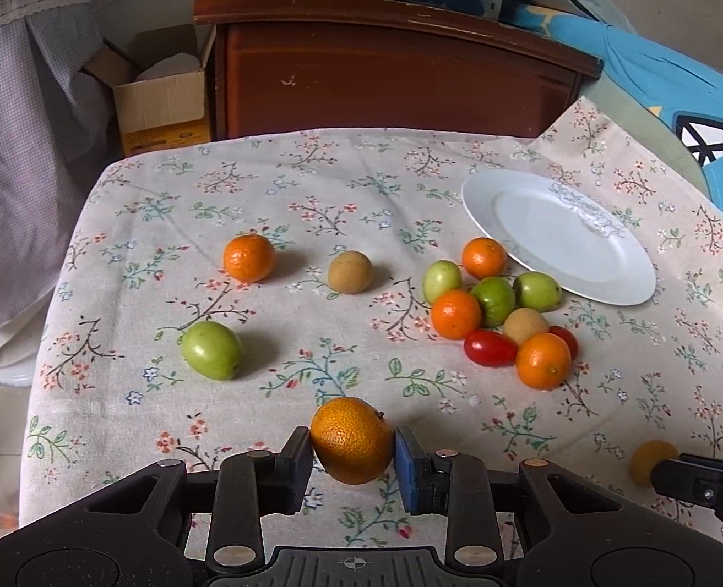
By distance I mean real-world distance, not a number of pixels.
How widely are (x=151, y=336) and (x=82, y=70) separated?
44.2cm

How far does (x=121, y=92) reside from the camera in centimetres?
42.7

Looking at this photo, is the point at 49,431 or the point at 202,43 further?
the point at 202,43

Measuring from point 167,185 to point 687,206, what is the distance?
0.536 metres

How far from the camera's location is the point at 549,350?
209 millimetres

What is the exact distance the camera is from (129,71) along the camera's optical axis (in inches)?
21.96

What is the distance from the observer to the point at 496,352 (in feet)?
0.736

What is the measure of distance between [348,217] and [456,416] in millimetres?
187

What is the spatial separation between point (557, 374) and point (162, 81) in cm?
54.3

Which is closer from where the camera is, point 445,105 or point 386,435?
point 386,435

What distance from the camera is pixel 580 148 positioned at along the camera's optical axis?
473mm

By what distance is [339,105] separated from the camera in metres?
0.419

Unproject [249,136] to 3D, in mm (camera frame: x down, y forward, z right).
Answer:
(-173, 414, -120)

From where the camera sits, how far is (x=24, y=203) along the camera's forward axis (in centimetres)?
38.0

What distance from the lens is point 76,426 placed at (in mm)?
162

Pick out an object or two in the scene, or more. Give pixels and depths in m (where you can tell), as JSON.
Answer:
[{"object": "dark wooden cabinet", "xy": [388, 72], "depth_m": 0.405}, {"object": "blue cushion", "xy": [696, 116]}, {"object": "white plate", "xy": [559, 235], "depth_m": 0.354}, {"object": "green fruit", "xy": [212, 350], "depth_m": 0.191}, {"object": "cardboard box", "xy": [163, 100], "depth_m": 0.455}, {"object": "brown fruit", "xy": [349, 270], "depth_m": 0.251}]

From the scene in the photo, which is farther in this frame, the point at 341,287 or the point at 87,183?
the point at 87,183

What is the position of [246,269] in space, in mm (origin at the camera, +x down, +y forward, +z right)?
(-15, 244, -69)
